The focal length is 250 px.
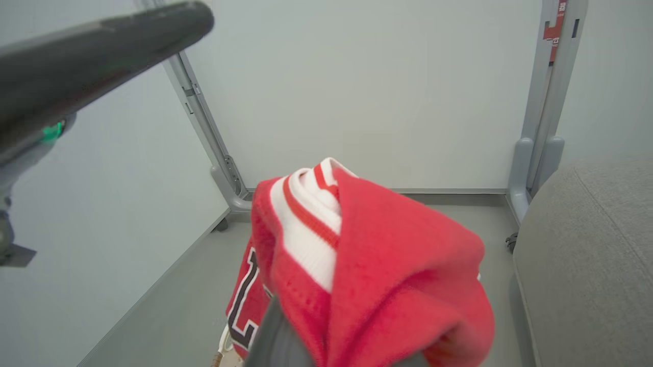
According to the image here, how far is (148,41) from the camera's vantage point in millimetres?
78

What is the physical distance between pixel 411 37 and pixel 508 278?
23.78 inches

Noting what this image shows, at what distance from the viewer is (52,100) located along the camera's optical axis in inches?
2.70

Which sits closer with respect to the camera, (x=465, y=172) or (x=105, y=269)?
(x=105, y=269)

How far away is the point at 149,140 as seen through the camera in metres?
0.656

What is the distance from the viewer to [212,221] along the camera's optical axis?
2.820 ft

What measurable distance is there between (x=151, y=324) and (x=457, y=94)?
40.26 inches

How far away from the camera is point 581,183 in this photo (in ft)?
1.080

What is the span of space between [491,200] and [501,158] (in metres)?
0.173

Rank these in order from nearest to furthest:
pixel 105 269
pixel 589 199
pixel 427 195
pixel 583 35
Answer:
1. pixel 589 199
2. pixel 583 35
3. pixel 105 269
4. pixel 427 195

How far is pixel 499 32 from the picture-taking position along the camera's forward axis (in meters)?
0.531

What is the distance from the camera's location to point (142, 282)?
0.644m

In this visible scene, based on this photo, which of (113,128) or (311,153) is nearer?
(113,128)

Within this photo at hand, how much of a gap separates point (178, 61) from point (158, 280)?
0.655m

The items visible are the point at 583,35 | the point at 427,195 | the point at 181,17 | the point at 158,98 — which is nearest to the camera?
the point at 181,17

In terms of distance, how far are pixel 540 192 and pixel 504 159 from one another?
294 mm

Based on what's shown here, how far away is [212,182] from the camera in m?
0.857

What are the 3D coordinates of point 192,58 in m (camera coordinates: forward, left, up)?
(0.791, 0.429, 0.399)

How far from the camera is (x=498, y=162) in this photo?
677 millimetres

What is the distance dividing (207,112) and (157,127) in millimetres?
223

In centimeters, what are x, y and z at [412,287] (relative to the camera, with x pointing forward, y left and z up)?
(6.4, -2.3, -2.7)

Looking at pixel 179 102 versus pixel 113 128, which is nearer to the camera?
pixel 113 128

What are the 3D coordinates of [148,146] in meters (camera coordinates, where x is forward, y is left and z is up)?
(0.654, 0.471, 0.098)
